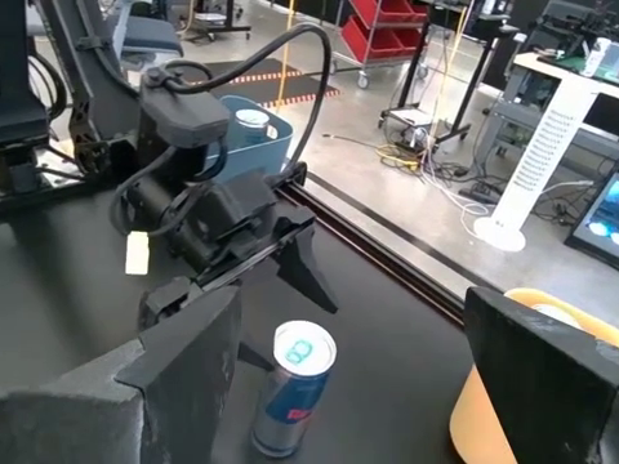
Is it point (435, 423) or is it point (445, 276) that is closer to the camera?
point (435, 423)

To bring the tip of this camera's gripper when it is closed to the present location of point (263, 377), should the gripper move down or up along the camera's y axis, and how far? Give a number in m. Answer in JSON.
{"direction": "down", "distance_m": 0.139}

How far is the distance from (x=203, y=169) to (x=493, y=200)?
2.63 meters

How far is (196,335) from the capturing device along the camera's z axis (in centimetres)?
7.9

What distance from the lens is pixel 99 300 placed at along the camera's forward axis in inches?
19.60

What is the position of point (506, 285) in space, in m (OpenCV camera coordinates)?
(0.960, 0.261, 2.033)

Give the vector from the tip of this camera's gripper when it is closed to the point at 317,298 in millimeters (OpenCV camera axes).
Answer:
(-4, 41, 270)

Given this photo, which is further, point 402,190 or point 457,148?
point 457,148

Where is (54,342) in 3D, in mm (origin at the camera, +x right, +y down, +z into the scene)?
(-270, 117, 443)

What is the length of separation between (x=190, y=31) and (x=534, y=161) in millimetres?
3859

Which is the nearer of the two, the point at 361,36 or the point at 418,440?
the point at 418,440

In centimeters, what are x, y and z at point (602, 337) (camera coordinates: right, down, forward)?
(29.6, 10.6, 41.7)

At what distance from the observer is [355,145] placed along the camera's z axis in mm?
3055

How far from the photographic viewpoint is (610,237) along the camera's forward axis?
234.0 cm

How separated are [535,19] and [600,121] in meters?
0.81

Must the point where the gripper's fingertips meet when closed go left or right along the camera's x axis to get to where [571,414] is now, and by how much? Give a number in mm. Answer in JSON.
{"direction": "right", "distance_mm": 33}

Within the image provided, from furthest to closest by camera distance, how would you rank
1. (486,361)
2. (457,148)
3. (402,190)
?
(457,148), (402,190), (486,361)

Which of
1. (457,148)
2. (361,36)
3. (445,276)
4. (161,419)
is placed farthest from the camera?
(361,36)

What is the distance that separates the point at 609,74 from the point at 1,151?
104.18 inches

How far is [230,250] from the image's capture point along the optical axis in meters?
0.34

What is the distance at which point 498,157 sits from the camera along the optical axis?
10.244ft

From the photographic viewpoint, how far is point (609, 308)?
203.4cm

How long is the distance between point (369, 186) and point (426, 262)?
711 mm

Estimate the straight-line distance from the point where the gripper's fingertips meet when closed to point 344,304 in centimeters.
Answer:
46.6

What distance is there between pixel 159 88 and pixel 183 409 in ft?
1.02

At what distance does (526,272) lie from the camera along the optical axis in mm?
2146

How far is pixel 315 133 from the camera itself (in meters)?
3.11
